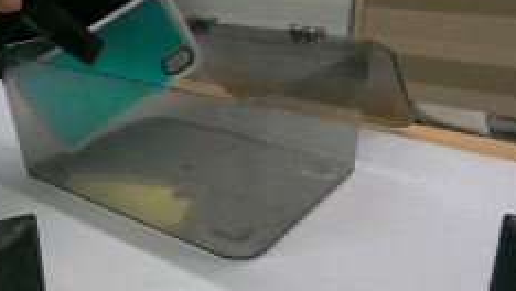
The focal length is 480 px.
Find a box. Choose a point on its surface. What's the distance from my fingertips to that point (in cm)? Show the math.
Where the fingertips would meet: at (259, 230), depth: about 11.2 cm
Box: at (210, 153), depth: about 25.1 cm
Forward = object depth - fingertip depth = 25.1 - 11.2 = 13.9 cm
Right of the fingertips: about -1.5 cm
Down from the fingertips: about -3.2 cm
Straight-line distance = sqrt(forward^2 + right^2 + down^2) = sqrt(13.9^2 + (-1.5)^2 + (-3.2)^2) = 14.3 cm
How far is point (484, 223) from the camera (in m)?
0.309
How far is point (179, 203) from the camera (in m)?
0.284
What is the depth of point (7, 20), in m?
0.314
